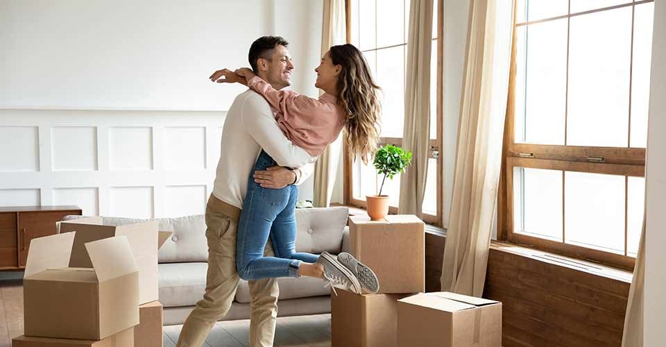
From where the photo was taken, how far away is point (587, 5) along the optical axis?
3775 millimetres

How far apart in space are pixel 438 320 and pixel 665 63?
149 centimetres

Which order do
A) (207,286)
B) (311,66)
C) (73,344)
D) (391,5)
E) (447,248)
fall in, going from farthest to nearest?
(311,66) → (391,5) → (447,248) → (207,286) → (73,344)

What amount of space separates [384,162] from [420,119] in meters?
0.74

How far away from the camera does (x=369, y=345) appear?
12.9 feet

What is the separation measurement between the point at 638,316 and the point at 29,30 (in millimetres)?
5317

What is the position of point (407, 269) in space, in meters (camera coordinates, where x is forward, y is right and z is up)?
(3.97, 0.40, -0.52)

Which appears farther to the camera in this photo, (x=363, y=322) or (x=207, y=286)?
(x=363, y=322)

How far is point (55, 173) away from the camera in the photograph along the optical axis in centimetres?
631

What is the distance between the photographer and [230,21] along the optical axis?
22.6ft

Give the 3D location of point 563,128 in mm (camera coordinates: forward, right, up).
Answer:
(3982, 1257, 244)

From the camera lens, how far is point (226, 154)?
116 inches

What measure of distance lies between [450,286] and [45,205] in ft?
12.2

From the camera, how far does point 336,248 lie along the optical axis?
4.92 meters

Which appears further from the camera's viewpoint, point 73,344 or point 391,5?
point 391,5

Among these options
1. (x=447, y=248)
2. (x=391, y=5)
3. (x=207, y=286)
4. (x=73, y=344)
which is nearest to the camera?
(x=73, y=344)

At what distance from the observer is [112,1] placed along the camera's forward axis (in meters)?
6.48

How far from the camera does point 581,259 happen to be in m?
3.79

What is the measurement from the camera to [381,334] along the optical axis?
13.0ft

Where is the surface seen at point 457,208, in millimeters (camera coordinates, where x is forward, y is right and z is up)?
(4383, 747, -210)

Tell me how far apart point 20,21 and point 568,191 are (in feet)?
15.5

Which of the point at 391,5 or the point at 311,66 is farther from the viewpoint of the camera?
the point at 311,66

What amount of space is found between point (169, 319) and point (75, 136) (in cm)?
276
